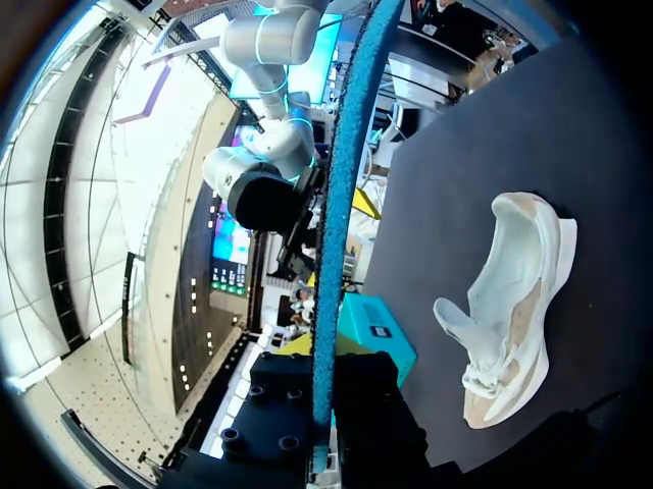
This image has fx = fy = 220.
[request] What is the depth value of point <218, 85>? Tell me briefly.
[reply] Looks like 12.8 feet.
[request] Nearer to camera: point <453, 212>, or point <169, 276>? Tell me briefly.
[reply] point <453, 212>
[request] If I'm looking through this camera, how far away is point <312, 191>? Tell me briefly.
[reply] Somewhere near 0.8 feet.
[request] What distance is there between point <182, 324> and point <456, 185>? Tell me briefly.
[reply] 20.9 feet
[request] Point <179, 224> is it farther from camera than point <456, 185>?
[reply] yep
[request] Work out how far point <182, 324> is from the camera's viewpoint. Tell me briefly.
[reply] It's roughly 15.4 feet from the lens.
